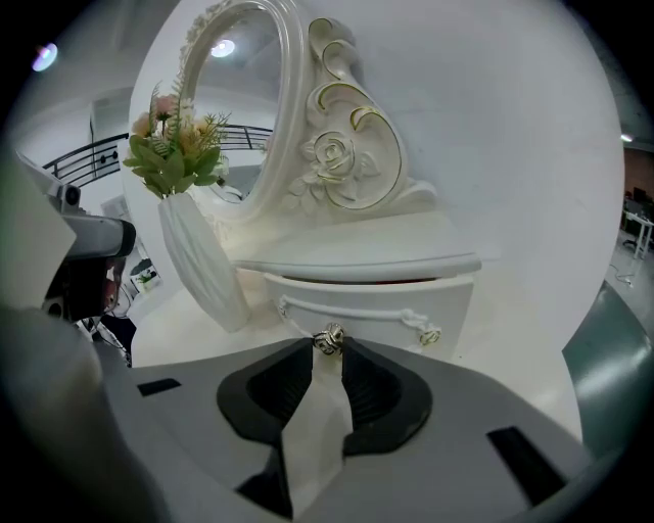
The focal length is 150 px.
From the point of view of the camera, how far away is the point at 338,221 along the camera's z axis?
0.786ft

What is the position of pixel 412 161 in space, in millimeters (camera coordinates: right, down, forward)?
(114, -136, 172)

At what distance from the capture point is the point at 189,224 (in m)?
0.150

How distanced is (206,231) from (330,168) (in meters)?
0.182

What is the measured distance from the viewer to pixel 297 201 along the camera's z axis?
0.257m

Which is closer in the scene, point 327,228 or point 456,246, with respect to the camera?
point 456,246

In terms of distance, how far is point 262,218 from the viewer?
0.304 m

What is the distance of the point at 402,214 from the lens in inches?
7.49

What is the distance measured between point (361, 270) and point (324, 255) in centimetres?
4.5

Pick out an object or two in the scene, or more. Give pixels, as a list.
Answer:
- metal drawer knob [328,340]

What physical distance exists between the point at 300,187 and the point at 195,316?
34.6 centimetres

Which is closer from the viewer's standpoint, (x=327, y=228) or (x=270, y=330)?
(x=270, y=330)

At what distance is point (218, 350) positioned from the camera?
0.597ft

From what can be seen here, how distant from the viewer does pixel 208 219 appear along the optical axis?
0.429 metres

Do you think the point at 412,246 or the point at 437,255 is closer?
the point at 437,255

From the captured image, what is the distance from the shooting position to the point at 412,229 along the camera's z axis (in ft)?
0.461

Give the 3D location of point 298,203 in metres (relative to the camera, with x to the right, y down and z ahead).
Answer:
(-0.050, -0.102, 0.258)

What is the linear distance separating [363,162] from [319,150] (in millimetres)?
61
